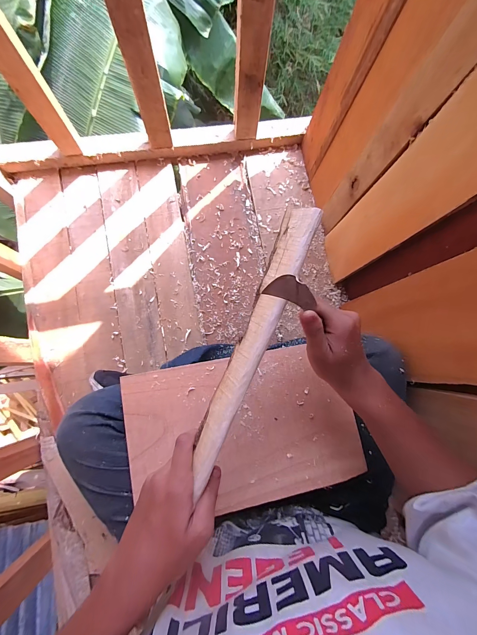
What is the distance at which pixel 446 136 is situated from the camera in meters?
0.318

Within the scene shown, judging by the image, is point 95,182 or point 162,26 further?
point 162,26

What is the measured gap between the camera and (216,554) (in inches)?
13.41

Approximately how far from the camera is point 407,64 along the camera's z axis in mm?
354

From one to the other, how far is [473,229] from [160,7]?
1.466 meters

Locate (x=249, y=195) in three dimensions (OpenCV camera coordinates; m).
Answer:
(0.028, -0.308, 0.683)

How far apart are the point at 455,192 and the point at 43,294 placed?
768 mm

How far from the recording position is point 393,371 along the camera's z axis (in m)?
0.430

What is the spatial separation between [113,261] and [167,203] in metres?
0.195

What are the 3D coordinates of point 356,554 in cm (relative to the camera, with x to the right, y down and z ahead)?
(12.0, 24.1, 27.6)

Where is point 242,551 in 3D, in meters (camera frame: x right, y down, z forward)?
(0.005, 0.288, 0.334)

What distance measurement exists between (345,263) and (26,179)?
30.28 inches

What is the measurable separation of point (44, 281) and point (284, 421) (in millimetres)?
609

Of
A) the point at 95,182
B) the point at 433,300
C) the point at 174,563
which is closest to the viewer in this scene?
the point at 174,563

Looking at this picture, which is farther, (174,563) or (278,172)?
(278,172)

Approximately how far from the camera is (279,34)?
1.874 m

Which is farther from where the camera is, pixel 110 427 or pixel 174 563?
pixel 110 427

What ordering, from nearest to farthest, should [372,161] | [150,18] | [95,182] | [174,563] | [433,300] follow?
[174,563] < [433,300] < [372,161] < [95,182] < [150,18]

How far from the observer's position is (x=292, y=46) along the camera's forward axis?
1928 millimetres

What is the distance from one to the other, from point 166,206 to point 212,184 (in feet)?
0.420

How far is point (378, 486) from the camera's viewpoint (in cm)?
43.9

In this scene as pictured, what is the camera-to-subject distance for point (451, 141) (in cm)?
31.3

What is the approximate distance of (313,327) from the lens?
0.279m
